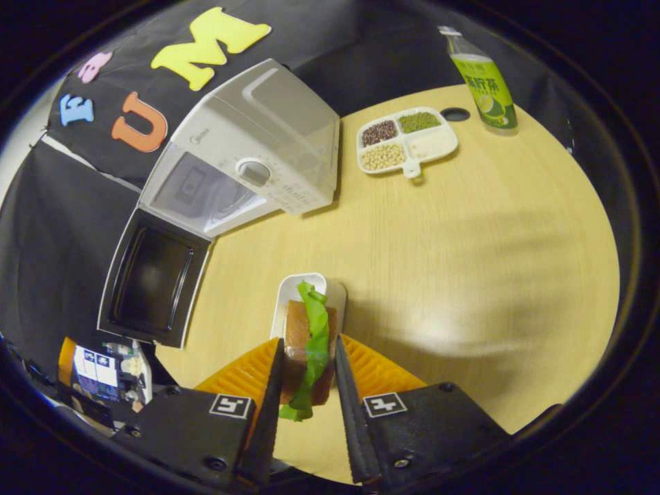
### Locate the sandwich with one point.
[306, 344]

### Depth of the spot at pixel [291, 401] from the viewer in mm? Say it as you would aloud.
one hundred three millimetres

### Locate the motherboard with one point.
not in view

